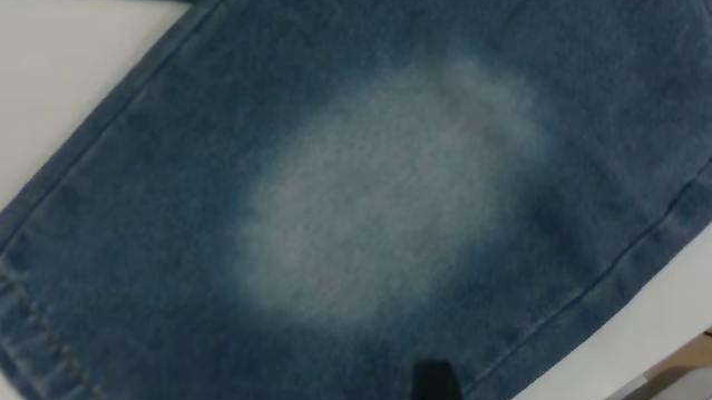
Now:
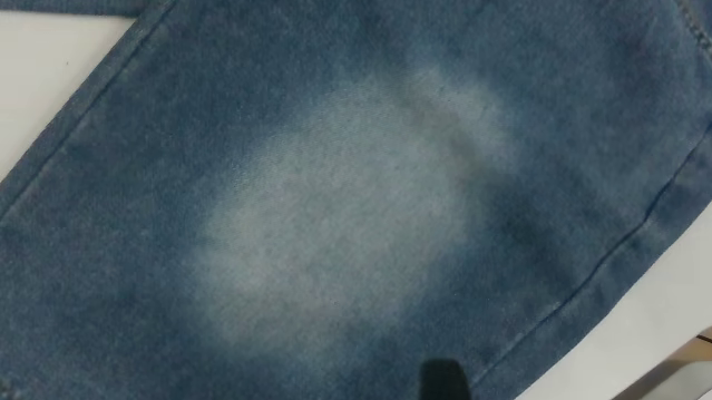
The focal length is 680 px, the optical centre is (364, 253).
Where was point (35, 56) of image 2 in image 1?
[99, 31]
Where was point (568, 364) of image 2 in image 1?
[588, 350]
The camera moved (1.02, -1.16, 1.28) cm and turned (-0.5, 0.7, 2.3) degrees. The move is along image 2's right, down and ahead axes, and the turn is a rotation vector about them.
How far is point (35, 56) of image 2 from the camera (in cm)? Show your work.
Same point in image 1: (99, 31)
Lens distortion: small
With the camera's turn undone = (99, 31) rotated by (0.5, -0.7, -2.3) degrees = (80, 34)
Parallax in x = 80 - 35 = 45 px
Pixels from centre = 80 - 364 = -284 px
Depth = (focal length · move right - pixels from centre · move ahead) / parallax = (680 · 1.02 - (-284) · 1.28) / 45 = (693.6 - (-363.52)) / 45 = 1057.12 / 45 = 23.5 cm
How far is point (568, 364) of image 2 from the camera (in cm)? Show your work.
Same point in image 1: (588, 350)
Lens distortion: small
With the camera's turn undone = (588, 350) rotated by (0.5, -0.7, -2.3) degrees = (582, 335)
Parallax in y = 335 - 364 = -29 px
Pixels from centre = 335 - 253 = 82 px
Depth = (focal length · move down - pixels from centre · move ahead) / parallax = (680 · (-1.16) - 82 · 1.28) / (-29) = (-788.8 - 104.96) / (-29) = -893.76 / (-29) = 30.8 cm
